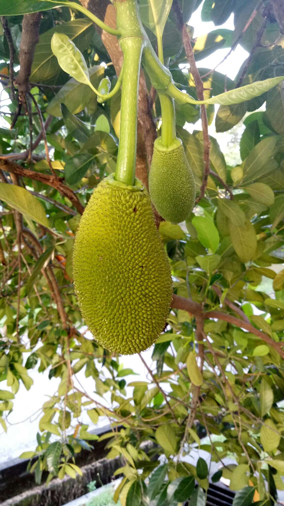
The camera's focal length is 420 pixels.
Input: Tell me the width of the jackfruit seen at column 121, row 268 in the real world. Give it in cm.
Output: 13.9 centimetres
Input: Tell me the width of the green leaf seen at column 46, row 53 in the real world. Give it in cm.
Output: 7.9 centimetres
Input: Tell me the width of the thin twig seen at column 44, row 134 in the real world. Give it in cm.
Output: 0.8 centimetres
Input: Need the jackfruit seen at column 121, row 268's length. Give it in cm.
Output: 26.5 centimetres
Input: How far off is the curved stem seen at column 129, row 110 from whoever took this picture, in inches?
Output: 21.0 inches
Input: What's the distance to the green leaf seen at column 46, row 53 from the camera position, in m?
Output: 0.834 metres
